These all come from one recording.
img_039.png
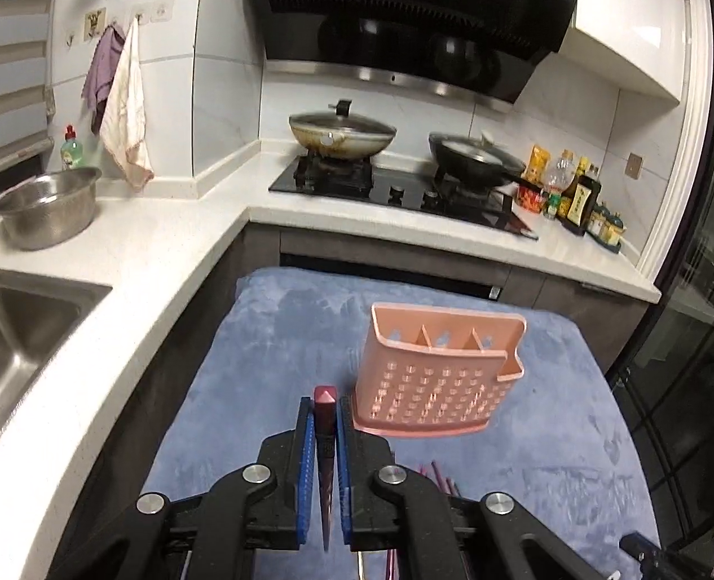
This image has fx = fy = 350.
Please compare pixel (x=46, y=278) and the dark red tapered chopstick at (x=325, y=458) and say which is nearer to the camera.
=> the dark red tapered chopstick at (x=325, y=458)
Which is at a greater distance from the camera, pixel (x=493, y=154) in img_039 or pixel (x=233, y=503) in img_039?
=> pixel (x=493, y=154) in img_039
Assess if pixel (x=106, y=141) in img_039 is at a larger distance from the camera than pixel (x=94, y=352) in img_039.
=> yep
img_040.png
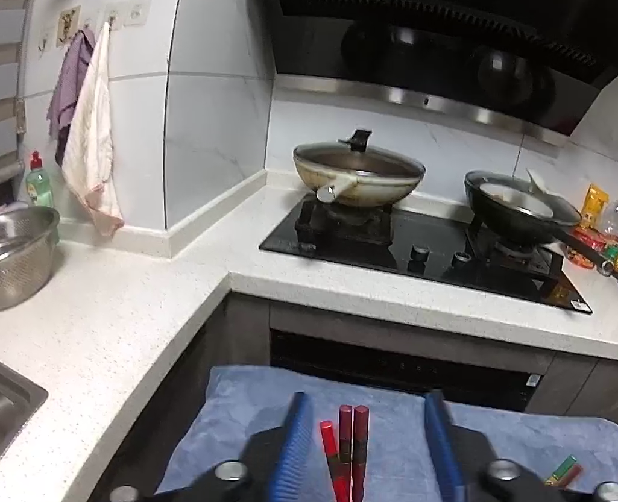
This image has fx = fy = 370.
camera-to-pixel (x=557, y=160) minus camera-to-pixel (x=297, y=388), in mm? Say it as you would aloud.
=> four hundred sixty-nine millimetres
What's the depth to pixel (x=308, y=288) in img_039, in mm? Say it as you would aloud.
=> six hundred seventeen millimetres
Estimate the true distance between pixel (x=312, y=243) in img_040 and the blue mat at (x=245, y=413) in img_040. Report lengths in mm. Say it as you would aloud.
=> four hundred thirty-eight millimetres
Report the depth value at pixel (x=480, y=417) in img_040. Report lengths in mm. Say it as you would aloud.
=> four hundred sixty-two millimetres
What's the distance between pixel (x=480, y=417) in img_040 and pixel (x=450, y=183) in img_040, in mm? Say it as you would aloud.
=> eight hundred sixteen millimetres
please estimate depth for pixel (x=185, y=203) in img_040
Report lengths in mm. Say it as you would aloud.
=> seven hundred sixty-one millimetres
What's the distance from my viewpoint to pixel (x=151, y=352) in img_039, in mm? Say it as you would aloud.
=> three hundred ninety-one millimetres
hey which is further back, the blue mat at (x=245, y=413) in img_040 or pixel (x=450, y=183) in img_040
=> pixel (x=450, y=183) in img_040
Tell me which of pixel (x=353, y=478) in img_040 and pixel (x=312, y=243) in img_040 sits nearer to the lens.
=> pixel (x=353, y=478) in img_040
